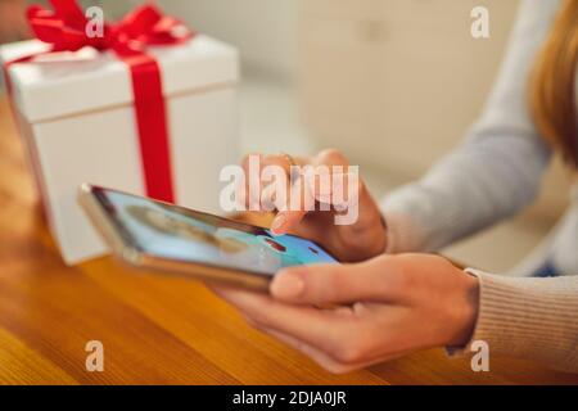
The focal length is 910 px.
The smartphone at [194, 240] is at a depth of 18.2 inches.
